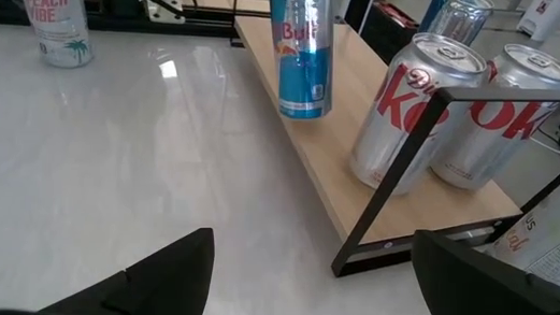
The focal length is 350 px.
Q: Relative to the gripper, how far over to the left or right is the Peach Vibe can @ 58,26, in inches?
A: left by 10.4
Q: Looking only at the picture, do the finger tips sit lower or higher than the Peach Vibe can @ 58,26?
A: lower
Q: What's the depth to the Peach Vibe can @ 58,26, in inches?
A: 15.5
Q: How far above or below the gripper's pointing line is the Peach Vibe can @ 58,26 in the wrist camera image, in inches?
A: up by 3.4
